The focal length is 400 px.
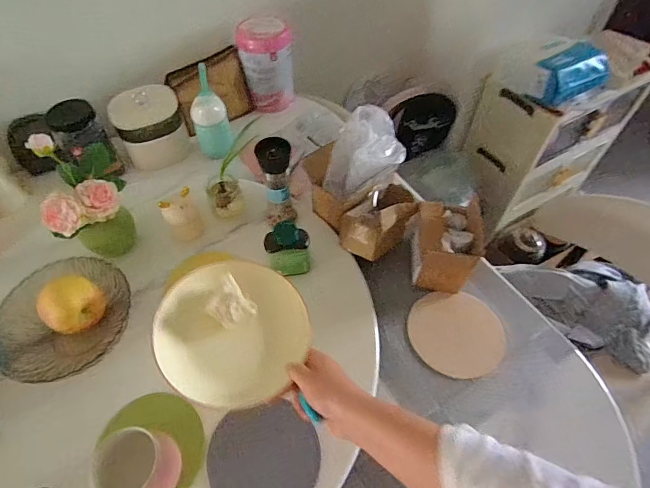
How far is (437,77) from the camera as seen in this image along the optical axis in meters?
1.35

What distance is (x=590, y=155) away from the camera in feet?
5.22

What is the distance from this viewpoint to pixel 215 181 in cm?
77.6

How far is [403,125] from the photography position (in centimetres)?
136.1

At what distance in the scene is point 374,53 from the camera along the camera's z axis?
1.36 metres

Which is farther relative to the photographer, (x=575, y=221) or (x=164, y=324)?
(x=575, y=221)

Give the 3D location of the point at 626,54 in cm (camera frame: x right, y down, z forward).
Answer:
(88.9, -56.2, 124.7)

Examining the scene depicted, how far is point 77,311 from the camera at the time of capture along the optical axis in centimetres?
61.8

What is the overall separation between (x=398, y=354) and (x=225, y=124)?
607 millimetres

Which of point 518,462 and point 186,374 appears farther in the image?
point 186,374

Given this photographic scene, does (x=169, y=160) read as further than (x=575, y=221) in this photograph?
No

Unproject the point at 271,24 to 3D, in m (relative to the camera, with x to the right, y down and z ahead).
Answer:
(-0.129, -0.522, 0.952)

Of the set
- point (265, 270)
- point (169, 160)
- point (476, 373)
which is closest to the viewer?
point (265, 270)

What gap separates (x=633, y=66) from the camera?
1250 millimetres

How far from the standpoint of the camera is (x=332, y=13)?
1319 millimetres

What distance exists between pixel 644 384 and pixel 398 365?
0.74 m

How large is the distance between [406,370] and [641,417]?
2.443 ft

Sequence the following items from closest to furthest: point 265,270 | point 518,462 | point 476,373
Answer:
point 518,462
point 265,270
point 476,373

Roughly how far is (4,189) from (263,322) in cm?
72.6

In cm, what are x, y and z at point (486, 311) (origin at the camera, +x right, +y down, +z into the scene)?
(28.0, 11.8, 72.2)

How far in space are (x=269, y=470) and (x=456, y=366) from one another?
33.1cm

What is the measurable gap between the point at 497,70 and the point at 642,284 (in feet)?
2.30

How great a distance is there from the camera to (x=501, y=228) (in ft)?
4.90
